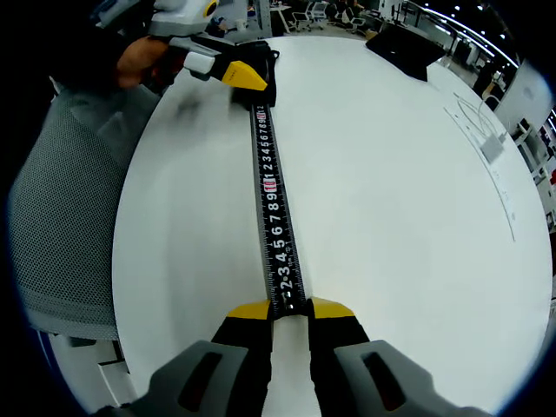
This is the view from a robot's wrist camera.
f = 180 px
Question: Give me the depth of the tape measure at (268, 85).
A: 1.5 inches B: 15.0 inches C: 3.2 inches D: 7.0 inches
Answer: D

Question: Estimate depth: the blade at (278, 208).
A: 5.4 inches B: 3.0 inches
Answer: A

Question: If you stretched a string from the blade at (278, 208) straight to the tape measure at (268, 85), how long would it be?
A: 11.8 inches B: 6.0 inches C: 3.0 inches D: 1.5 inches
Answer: B

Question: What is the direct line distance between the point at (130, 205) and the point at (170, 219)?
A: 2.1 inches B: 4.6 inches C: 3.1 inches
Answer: C

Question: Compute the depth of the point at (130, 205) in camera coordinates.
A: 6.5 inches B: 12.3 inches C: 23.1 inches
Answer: A

